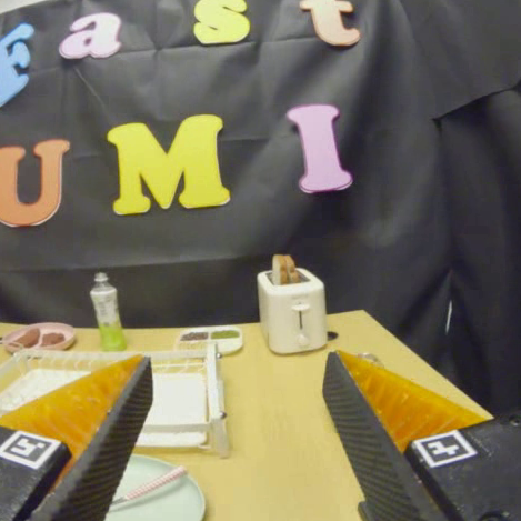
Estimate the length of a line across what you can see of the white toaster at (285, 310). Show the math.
Real size ~ 13.8 cm
Endpoints: (259, 313), (324, 308)
Size in the image = sqrt((324 - 259)**2 + (313 - 308)**2) = 65 px
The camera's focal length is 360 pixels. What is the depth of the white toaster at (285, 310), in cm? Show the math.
Depth = focal length * real size / size in the image = 360 * 13.8 / 65 = 76.4 cm
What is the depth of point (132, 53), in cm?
103.4
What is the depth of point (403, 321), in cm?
104.7
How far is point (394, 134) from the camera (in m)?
1.051
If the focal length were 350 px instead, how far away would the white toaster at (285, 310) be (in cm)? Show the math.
Depth = focal length * real size / size in the image = 350 * 13.8 / 65 = 74.3 cm
